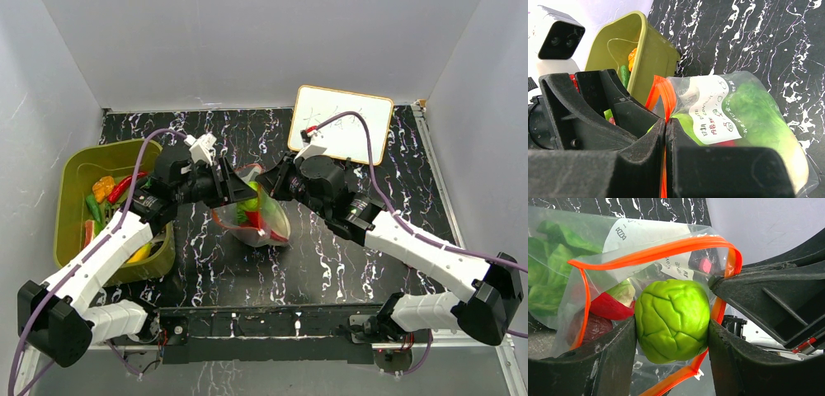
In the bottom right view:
To grasp the pale green cabbage at (672, 320), the gripper must open about 5.3 cm.
